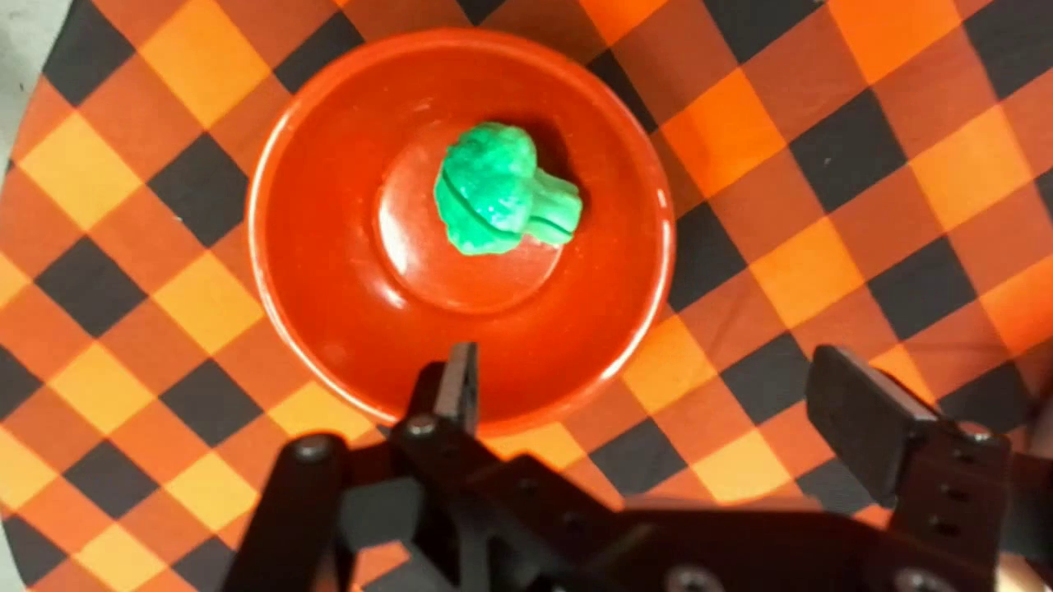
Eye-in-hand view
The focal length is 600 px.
What's the range from the camera to the green building block at (489, 189), in inches? Reply in plain English. The camera is 8.8 inches from the green building block at (489, 189).
How wide does the orange bowl at (321, 215) measure, in inches? Reply in plain English. Looks like 6.4 inches.
Quick check: how far is the green building block at (489, 189) from the orange bowl at (321, 215), in inches? Reply in plain English. Roughly 3.5 inches in a straight line.
